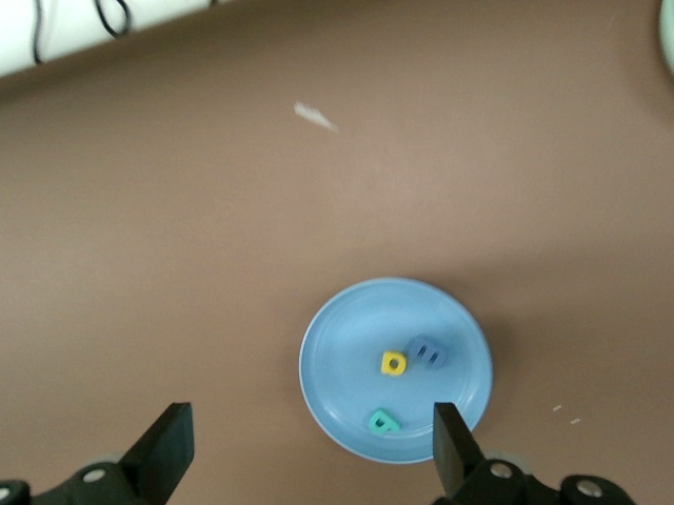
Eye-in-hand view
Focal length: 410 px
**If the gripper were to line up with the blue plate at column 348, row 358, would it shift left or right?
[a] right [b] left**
a

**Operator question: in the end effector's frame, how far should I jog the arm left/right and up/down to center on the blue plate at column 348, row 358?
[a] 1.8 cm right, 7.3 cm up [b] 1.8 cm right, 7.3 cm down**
b

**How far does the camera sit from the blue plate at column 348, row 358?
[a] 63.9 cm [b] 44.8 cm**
b

